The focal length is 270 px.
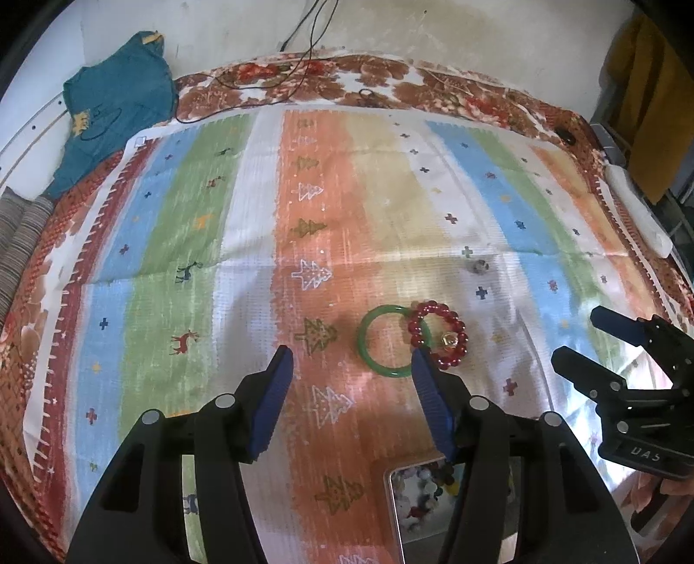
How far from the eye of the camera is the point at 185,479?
0.145 meters

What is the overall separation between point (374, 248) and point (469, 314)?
0.432 feet

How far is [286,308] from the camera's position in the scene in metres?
0.259

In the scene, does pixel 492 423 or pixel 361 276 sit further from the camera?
pixel 361 276

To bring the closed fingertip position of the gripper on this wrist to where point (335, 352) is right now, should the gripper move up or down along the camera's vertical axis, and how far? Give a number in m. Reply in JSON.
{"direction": "down", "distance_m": 0.026}

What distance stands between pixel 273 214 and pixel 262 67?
0.648 meters

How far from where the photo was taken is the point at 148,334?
0.728ft

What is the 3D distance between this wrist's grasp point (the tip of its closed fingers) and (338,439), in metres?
0.117

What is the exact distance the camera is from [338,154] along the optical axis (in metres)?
0.398

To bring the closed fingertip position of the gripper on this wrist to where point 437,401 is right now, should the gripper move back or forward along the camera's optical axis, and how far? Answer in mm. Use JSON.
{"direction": "back", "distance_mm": 55}

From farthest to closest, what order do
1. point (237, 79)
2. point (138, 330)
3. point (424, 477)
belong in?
1. point (237, 79)
2. point (138, 330)
3. point (424, 477)

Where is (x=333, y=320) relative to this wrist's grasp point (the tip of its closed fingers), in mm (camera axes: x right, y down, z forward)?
(-18, -1, 128)

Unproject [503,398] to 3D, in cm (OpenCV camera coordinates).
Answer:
(15.9, 11.7, 22.9)

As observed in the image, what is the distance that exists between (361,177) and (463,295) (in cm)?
22.2

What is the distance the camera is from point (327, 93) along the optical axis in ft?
1.757

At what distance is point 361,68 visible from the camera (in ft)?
1.943

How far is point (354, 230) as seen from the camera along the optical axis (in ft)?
1.045

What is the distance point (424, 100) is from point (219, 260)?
66.4 centimetres

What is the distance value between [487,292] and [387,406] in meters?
0.179

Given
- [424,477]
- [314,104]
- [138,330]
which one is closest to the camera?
[424,477]

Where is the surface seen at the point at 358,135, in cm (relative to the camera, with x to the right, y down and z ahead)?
(1.2, -28.1, 43.8)

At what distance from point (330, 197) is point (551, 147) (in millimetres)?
774

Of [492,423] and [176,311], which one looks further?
[176,311]

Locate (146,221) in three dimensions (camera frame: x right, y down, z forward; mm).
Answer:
(-303, -96, 298)

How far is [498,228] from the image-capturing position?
0.349 m

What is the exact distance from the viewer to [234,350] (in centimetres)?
22.8

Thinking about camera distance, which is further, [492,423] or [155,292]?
[155,292]
